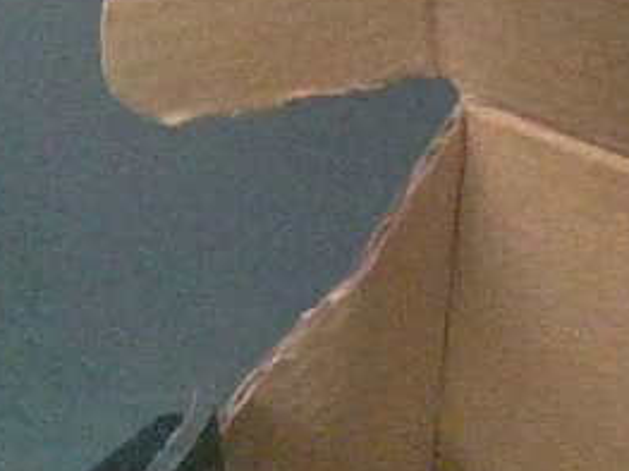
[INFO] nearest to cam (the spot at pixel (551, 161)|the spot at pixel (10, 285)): the spot at pixel (551, 161)
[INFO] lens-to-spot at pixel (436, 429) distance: 18 cm
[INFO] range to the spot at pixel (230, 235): 28 cm
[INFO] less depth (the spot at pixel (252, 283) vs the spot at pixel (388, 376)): the spot at pixel (388, 376)
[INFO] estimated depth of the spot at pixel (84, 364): 26 cm
